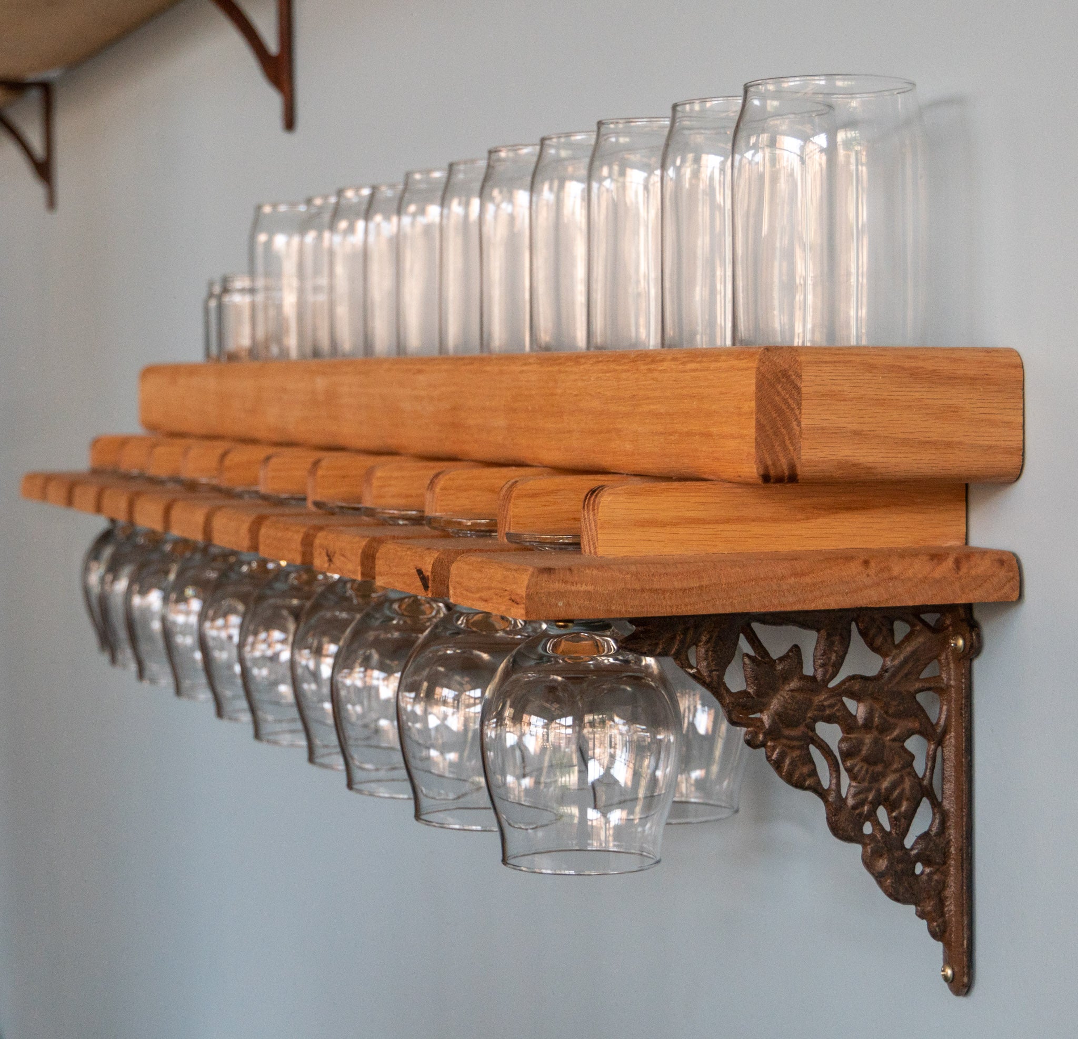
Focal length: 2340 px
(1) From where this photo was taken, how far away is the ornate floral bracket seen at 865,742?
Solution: ~1.2 meters
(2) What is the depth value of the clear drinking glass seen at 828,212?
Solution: ~1.2 meters
